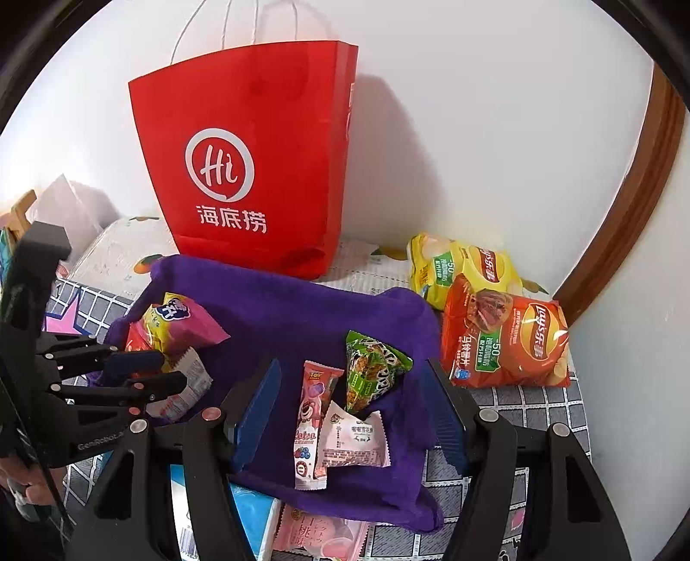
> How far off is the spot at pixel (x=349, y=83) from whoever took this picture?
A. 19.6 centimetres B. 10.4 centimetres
A
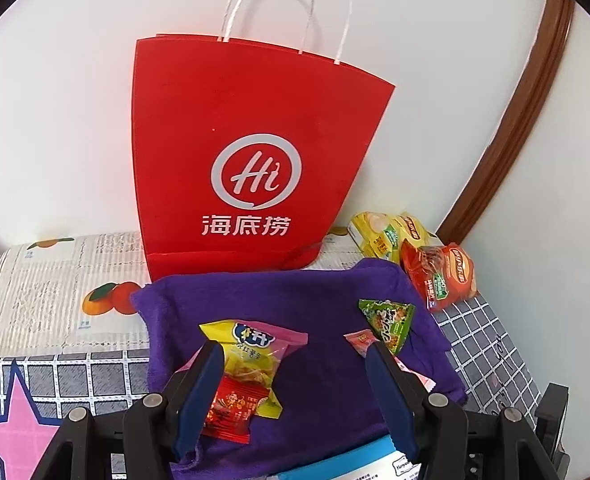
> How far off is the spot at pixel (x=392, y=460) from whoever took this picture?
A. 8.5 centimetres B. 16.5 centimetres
B
